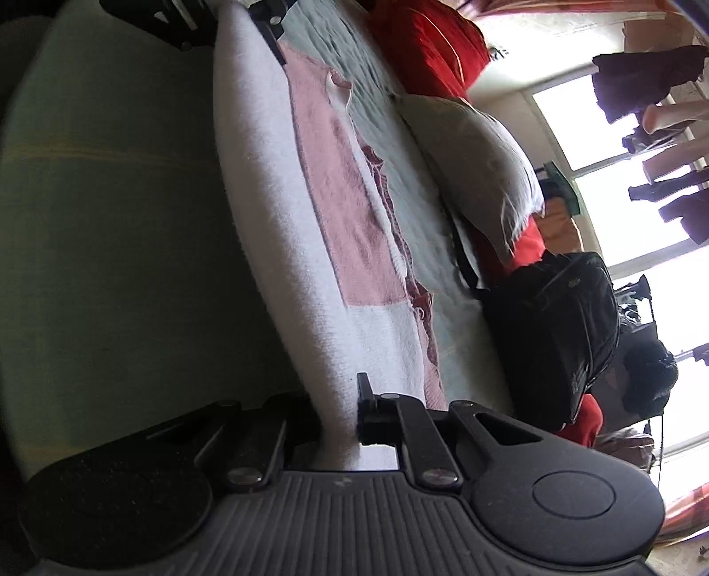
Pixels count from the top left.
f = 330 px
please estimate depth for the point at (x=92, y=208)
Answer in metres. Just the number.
0.125
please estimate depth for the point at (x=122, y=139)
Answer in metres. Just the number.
0.143
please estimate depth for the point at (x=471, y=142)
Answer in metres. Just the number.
0.640
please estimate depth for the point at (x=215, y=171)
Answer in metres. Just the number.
0.193
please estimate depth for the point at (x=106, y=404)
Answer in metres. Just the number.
0.110
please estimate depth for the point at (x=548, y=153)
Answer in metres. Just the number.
1.951
